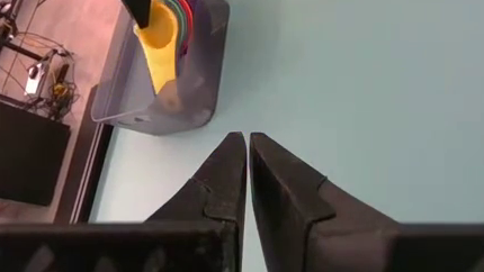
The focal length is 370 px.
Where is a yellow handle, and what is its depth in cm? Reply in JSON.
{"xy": [159, 34], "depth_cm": 39.7}
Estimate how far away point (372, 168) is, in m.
0.266
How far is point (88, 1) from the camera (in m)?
3.709
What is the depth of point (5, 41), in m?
3.253
